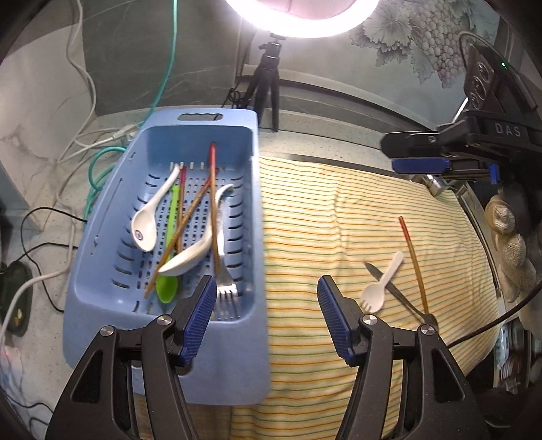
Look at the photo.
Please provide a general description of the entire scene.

A blue plastic bin with a perforated basket holds several utensils, including white spoons and a fork, while a few more utensils lie on a yellow striped cloth to its right. Black gripper fingers appear at the bottom of the view, and another black robotic arm enters from the right. A bright ring-shaped light, a small black tripod and assorted cables are visible in the background.

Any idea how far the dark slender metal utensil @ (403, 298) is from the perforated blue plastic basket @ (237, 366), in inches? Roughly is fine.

9 inches

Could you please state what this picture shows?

The picture shows a robotic workspace in which assorted utensils lie in a blue plastic bin and on a yellow striped cloth, with black robotic grippers nearby.

